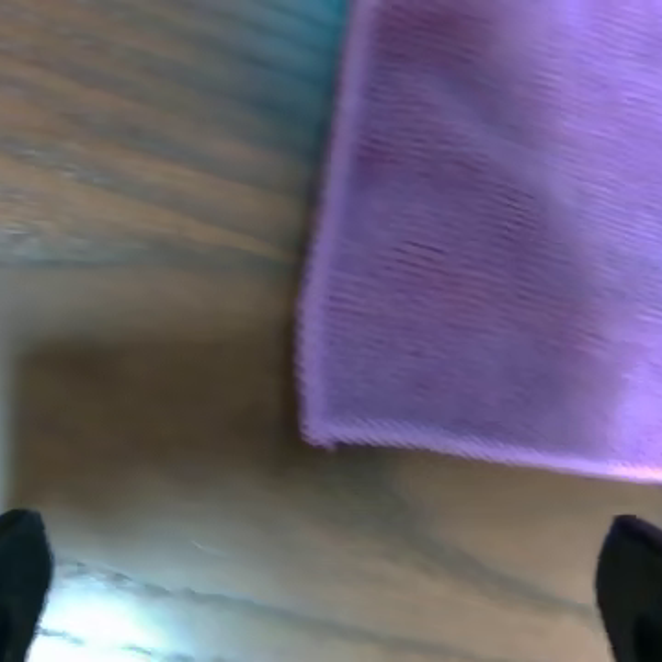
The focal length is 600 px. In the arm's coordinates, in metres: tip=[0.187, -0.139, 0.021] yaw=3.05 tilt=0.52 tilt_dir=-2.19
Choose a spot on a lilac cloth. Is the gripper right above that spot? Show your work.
Lilac cloth: pixel (600, 306)
Going straight down, the gripper lands at: (270, 488)
Gap right in the picture ≈ 0.077 m
Gap up in the picture ≈ 0.040 m
Picture right, in the arm's axes = (cos(yaw), sin(yaw)) = (cos(3.05), sin(3.05)) = (-0.996, 0.091)
Picture up, in the arm's axes = (-sin(yaw), cos(yaw)) = (-0.091, -0.996)
Move = gap right · picture right + gap up · picture up = 0.077 · (-0.996, 0.091) + 0.040 · (-0.091, -0.996) = (-0.080, -0.033) m
Goal = tip + move = (0.187, -0.139) + (-0.080, -0.033) = (0.107, -0.172) m
Length of the move = √((-0.080)² + (-0.033)²) = 0.087 m
Lined up (within 0.02 m)? 0.087 ≥ 0.02, so no
